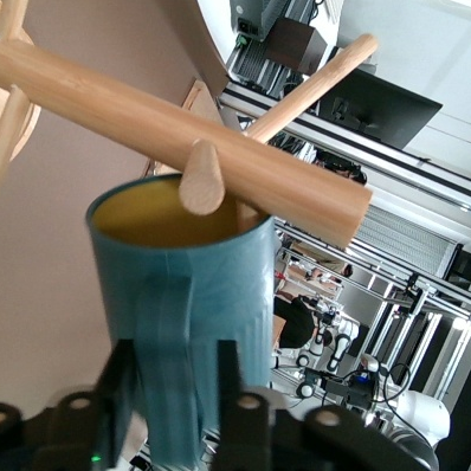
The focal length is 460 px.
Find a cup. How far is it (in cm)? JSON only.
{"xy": [185, 278], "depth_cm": 15.3}
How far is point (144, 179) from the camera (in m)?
0.199
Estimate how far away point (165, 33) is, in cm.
58.6
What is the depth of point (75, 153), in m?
0.514
